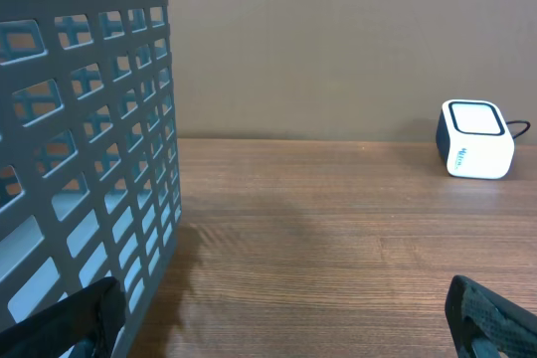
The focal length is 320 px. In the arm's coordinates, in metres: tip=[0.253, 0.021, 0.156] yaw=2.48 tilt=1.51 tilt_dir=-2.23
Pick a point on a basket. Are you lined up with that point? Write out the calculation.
Basket: at (39, 185)
Going straight down, the gripper lands: below the image
Gap right in the image ≈ -0.101 m
Gap up in the image ≈ 0.047 m
Image right, in the arm's axes = (cos(yaw), sin(yaw)) = (cos(2.48), sin(2.48)) = (-0.789, 0.614)
Image up, in the arm's axes = (-sin(yaw), cos(yaw)) = (-0.614, -0.789)
Move = gap right * image right + gap up * image up = -0.101 * (-0.789, 0.614) + 0.047 * (-0.614, -0.789) = (0.051, -0.099) m
Target = tip + move = (0.253, 0.021) + (0.051, -0.099) = (0.304, -0.078) m
Length of the move = sqrt(0.051^2 + (-0.099)^2) = 0.111 m
Lined up (within 0.02 m)? 0.111 >= 0.02, so no
